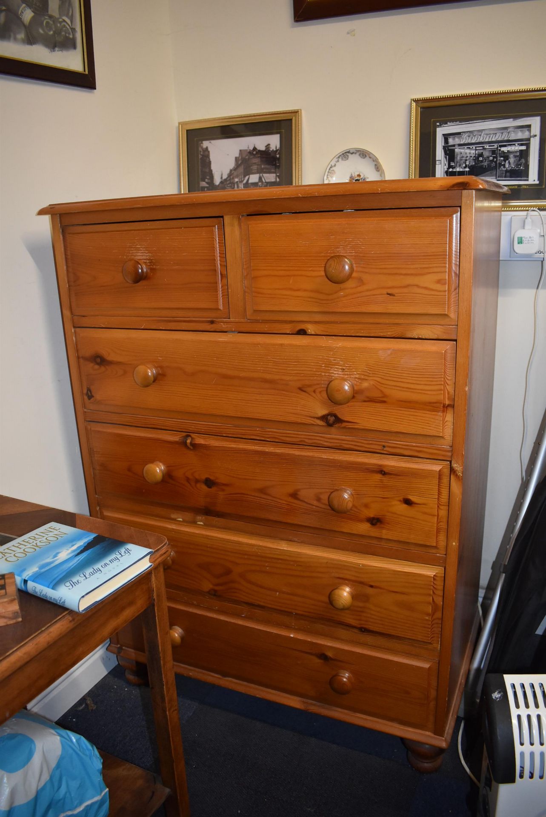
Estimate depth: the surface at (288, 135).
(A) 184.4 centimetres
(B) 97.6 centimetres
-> A
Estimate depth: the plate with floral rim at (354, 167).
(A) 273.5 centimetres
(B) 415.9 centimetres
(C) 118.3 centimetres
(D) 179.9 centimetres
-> D
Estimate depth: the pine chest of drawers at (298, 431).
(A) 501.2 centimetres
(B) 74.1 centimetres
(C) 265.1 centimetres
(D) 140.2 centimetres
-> D
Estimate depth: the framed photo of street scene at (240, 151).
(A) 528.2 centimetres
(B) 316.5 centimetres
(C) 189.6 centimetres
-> C
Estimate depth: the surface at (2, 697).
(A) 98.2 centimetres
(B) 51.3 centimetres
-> A
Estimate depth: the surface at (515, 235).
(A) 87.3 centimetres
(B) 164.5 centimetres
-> B
